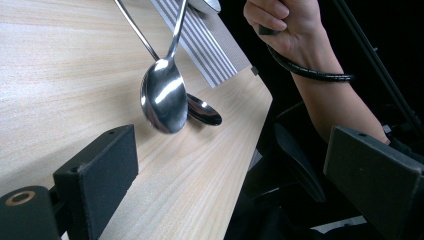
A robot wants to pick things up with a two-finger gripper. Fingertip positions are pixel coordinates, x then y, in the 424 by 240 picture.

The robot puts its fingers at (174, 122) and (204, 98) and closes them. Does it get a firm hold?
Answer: No

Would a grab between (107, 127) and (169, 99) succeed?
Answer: Yes

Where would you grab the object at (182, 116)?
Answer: [[87, 86], [188, 124]]

